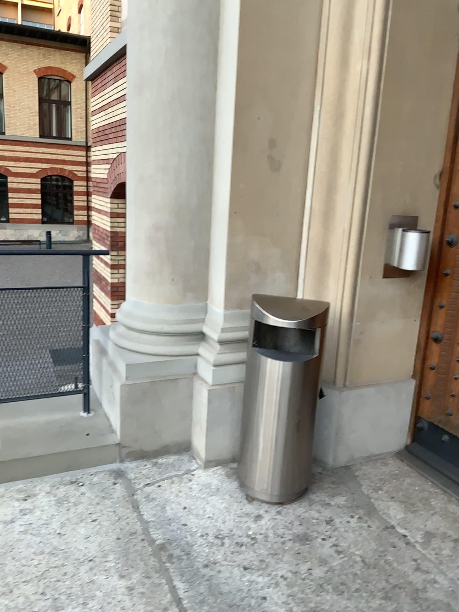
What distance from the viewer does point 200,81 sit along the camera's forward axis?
9.18ft

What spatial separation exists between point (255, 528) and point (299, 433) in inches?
20.2

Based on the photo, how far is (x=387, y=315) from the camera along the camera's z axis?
116 inches

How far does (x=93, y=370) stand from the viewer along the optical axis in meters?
3.43

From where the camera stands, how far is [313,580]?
6.89 ft

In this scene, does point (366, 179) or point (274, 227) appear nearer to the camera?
point (366, 179)

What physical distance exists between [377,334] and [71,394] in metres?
1.92

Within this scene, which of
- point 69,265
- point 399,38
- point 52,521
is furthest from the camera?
point 69,265

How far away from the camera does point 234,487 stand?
274 centimetres

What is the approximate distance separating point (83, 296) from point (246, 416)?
1186 millimetres

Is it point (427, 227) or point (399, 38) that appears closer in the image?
point (399, 38)

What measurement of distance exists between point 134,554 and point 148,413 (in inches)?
34.2

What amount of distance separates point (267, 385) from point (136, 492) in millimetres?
893

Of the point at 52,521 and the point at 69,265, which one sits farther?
the point at 69,265

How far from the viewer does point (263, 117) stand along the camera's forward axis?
277 cm

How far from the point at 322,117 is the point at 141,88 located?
1.02 meters

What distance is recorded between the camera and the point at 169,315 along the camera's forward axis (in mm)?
3012

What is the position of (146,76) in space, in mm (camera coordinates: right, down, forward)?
(-454, -1222, 2797)

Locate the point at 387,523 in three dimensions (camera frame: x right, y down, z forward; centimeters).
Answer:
(78, 111, 252)

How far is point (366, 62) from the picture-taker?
2.60 meters

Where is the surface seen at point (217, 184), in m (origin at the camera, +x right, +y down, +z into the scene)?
(-0.06, -0.65, 2.86)

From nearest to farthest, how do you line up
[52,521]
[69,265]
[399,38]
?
1. [52,521]
2. [399,38]
3. [69,265]

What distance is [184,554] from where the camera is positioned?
221 centimetres
